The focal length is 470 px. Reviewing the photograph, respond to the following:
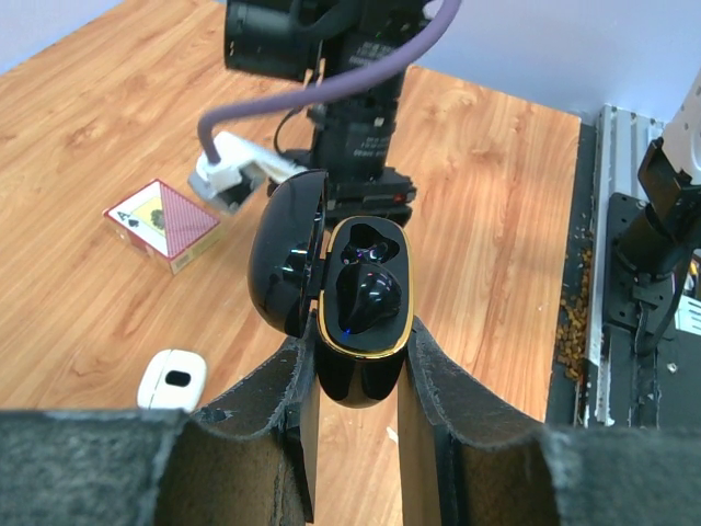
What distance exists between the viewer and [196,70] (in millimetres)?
643

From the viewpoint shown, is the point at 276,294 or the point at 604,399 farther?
the point at 604,399

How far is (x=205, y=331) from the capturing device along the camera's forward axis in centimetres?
41.5

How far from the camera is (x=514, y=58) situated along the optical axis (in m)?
0.711

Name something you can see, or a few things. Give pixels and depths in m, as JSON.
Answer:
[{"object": "black charging case", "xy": [367, 318], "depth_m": 0.106}]

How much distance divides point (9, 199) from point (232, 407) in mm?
518

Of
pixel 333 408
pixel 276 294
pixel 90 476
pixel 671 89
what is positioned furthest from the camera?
pixel 671 89

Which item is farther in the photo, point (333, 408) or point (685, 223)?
point (685, 223)

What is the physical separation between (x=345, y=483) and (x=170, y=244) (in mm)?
259

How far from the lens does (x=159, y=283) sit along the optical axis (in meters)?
0.439

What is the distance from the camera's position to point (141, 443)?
3.3 centimetres

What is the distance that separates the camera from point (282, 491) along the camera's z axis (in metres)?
0.061

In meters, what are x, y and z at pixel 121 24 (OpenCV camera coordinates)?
(-0.330, -0.343, 0.690)

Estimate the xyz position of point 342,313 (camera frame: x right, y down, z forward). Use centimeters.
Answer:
(-0.2, 1.1, 10.6)

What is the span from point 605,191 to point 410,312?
0.574 m

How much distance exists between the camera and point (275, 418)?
7.3cm

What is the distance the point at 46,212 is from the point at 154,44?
0.323 m

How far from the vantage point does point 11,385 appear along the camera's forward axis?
37.1 cm
